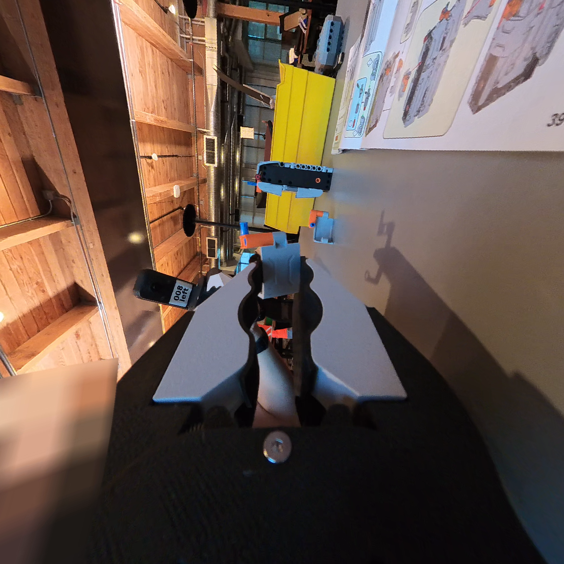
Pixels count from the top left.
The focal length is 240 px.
Input: From where this photo was taken, how far away is the spot at (419, 22)?
Output: about 0.13 m
Input: Quick one: depth of the spot at (457, 16)?
Output: about 0.10 m
Input: For this image, is the spot at (77, 201) less than 2 m away from the camera?
Output: nope
Input: From the camera, how far is the spot at (2, 103)?
Output: about 2.21 m
Input: What depth does the camera see the spot at (88, 292) at?
Output: about 3.37 m
Input: Checking: how far is the spot at (536, 288) from my camera right now?
Output: about 0.06 m
Input: what depth is the spot at (53, 330) at
Output: about 2.90 m
Input: What distance is there between the spot at (77, 201) and the spot at (2, 103)?
Output: about 0.94 m
